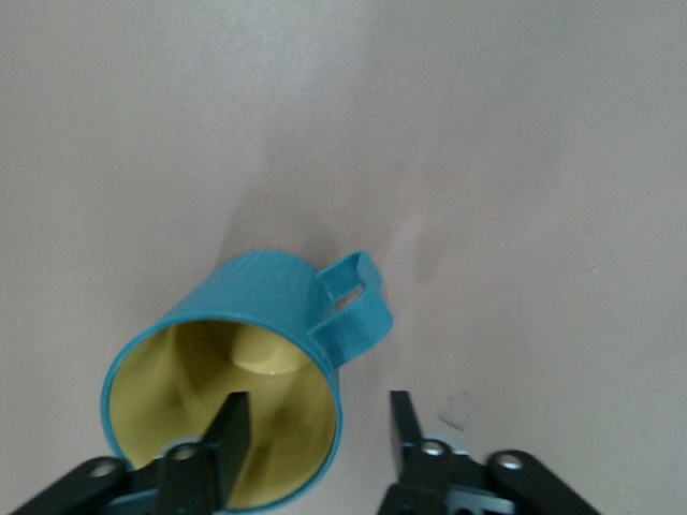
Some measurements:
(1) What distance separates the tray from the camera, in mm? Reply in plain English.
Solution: No tray in view, so I can't say.
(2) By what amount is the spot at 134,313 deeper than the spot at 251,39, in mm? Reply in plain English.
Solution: Around 32 mm deeper.
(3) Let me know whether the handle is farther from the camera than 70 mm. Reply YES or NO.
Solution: YES
